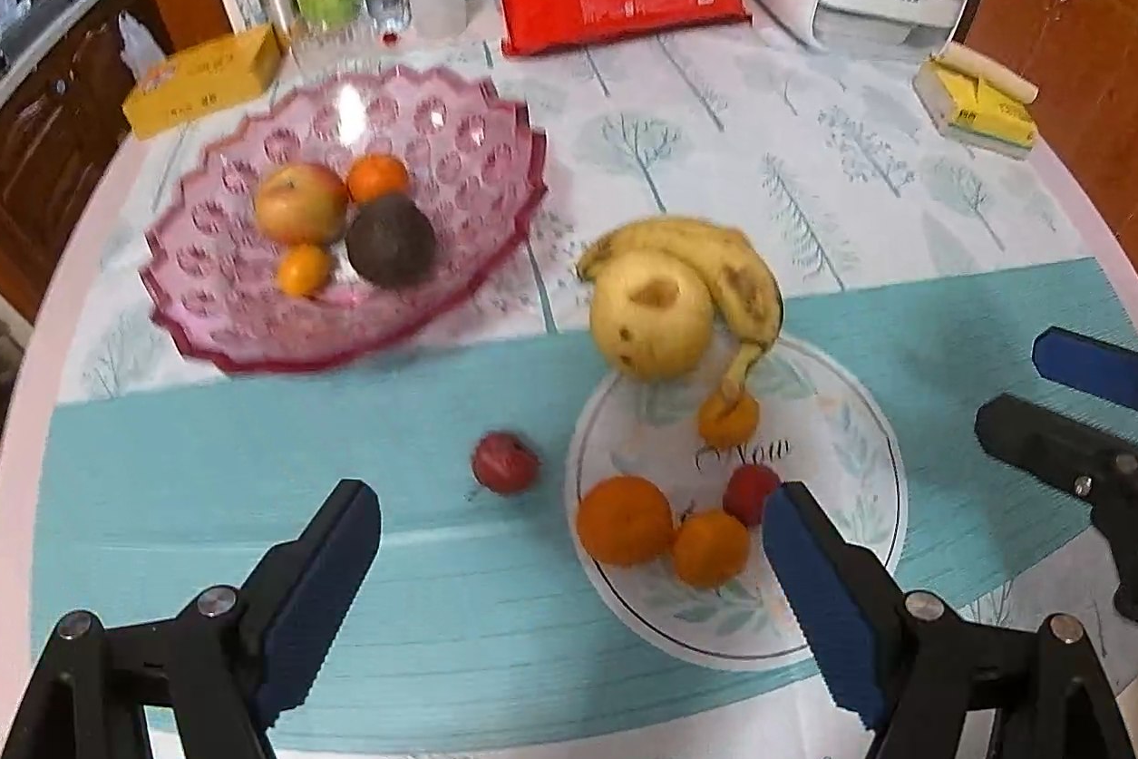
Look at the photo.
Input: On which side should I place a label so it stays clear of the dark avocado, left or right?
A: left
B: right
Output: B
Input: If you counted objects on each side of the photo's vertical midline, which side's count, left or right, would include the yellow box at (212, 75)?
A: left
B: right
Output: A
